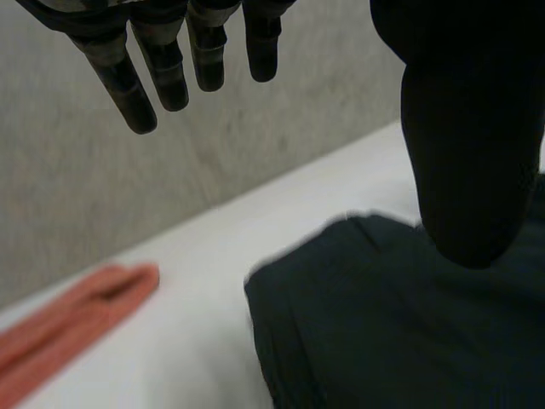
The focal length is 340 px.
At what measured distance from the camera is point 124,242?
65.1 cm

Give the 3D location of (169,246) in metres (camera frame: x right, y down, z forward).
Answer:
(-0.185, 0.070, 0.592)

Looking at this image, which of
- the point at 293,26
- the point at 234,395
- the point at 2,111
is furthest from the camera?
the point at 293,26

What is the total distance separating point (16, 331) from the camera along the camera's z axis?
39.4 cm

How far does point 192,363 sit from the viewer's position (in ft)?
0.946

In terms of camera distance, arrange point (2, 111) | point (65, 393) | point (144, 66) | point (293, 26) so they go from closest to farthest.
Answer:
point (65, 393) < point (2, 111) < point (144, 66) < point (293, 26)

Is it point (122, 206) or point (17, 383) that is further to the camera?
point (122, 206)

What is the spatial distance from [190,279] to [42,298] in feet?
1.025

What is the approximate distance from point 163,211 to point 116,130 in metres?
0.176

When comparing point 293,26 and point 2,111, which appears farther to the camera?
point 293,26

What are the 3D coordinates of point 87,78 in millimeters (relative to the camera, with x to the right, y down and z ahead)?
(-324, -224, 578)

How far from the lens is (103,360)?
1.090 feet

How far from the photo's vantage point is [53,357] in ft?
1.137

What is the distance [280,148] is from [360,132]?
9.78 inches

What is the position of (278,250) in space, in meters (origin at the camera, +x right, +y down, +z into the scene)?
(0.006, 0.056, 0.431)

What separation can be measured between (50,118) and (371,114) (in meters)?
0.733

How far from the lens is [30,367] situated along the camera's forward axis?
33.8 cm

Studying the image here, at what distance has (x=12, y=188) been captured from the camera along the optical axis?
0.552 m

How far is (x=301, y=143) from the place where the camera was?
808mm

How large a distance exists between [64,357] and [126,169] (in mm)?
371

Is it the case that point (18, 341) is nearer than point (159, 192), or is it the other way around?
point (18, 341)

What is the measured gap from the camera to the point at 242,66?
70.5cm

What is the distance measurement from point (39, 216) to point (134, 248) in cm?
16.7
